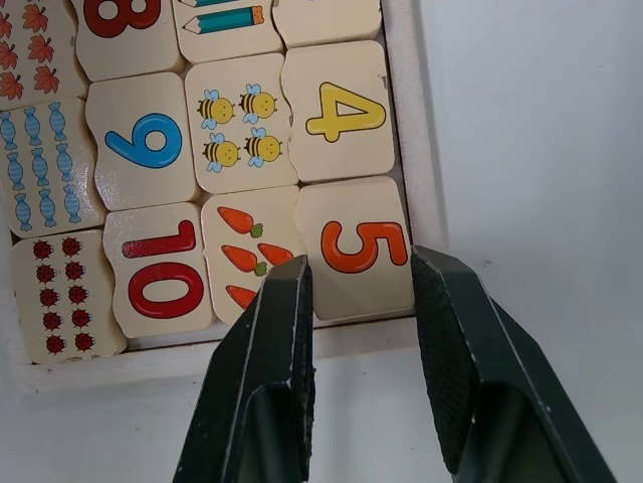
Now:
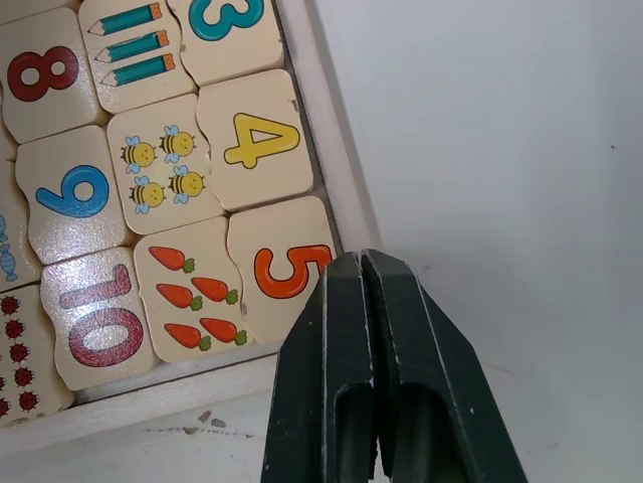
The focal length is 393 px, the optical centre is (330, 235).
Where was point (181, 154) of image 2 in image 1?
[260, 115]
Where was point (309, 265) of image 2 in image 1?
[379, 241]
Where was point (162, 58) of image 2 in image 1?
[250, 10]
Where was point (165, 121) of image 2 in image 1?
[247, 78]
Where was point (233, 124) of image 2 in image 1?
[319, 93]
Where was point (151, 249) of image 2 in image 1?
[219, 209]
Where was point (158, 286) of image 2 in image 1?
[223, 247]
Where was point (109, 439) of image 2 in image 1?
[158, 386]
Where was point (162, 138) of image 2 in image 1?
[242, 96]
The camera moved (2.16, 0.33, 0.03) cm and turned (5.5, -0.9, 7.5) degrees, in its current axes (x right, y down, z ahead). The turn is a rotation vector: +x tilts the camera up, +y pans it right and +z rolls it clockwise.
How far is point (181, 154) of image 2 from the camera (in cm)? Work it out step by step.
Same point in image 1: (260, 115)
Lens distortion: small
Without the rotation = (260, 115) rotated by (-5.5, 0.9, -7.5) degrees = (256, 165)
Parallax in x = 256 - 181 = 75 px
Pixels from centre = 256 - 330 = -74 px
Depth = (focal length × move right - pixels from centre × move ahead) / parallax = (393 × 2.16 - (-74) × 0.03) / 75 = (848.88 - (-2.22)) / 75 = 851.1 / 75 = 11.3 cm
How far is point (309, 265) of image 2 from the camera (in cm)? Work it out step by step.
Same point in image 1: (379, 241)
Lens distortion: small
Without the rotation = (379, 241) rotated by (-5.5, 0.9, -7.5) degrees = (388, 272)
Parallax in x = 388 - 309 = 79 px
Pixels from centre = 388 - 330 = 58 px
Depth = (focal length × move right - pixels from centre × move ahead) / parallax = (393 × 2.16 - 58 × 0.03) / 79 = (848.88 - 1.74) / 79 = 847.14 / 79 = 10.7 cm
